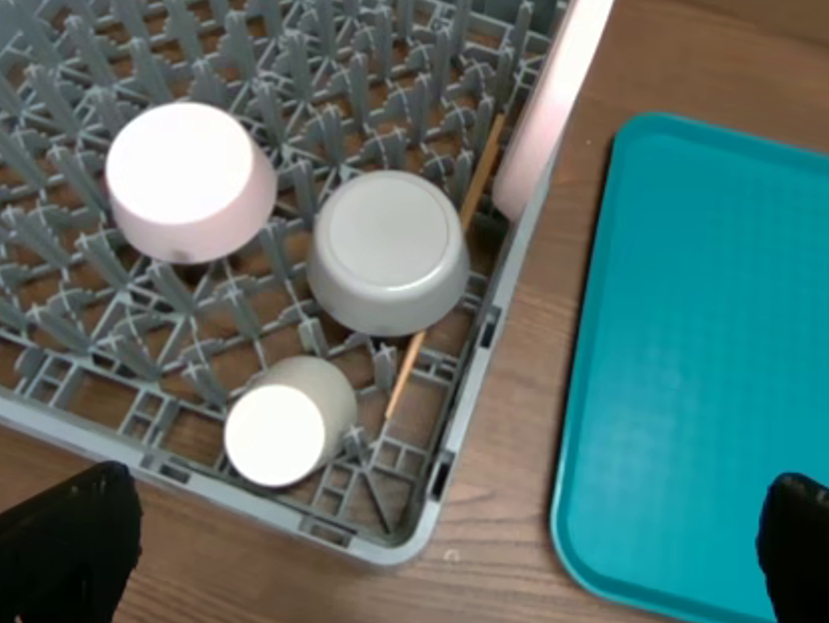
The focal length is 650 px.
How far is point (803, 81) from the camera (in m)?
0.652
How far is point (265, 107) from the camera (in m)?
0.493
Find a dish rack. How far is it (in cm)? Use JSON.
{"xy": [355, 25], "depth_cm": 60.1}
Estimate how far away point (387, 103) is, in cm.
56.5
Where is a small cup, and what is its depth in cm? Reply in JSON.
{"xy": [385, 255], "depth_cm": 42.7}
